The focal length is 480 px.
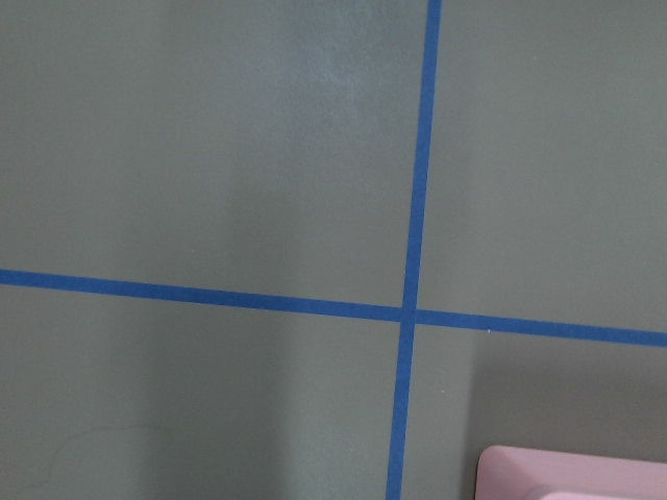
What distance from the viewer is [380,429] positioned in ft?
1.071

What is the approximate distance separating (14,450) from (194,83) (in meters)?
0.277

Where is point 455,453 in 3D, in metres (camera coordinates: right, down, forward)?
(0.082, 0.139, 0.326)

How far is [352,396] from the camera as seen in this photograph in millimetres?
328

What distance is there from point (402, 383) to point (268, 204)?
154mm

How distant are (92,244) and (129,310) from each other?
5.3cm

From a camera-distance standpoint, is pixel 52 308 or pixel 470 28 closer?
pixel 52 308

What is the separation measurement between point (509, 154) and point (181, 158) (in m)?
0.231

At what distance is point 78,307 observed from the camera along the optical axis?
12.89 inches

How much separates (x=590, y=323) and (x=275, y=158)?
24.8 centimetres

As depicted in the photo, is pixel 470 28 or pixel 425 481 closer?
pixel 425 481

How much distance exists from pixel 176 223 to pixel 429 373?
7.98 inches

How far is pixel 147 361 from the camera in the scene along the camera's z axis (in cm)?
32.6

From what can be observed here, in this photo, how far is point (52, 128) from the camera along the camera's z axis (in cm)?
33.6

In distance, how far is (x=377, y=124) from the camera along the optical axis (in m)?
0.342

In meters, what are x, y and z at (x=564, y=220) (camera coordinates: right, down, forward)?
(0.162, -0.020, 0.341)

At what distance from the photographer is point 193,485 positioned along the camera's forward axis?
0.320 meters

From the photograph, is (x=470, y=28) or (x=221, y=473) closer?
(x=221, y=473)

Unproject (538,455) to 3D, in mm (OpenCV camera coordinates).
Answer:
(129, 132, 306)

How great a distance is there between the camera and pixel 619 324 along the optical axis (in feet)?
1.103

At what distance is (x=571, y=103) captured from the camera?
34.7 centimetres
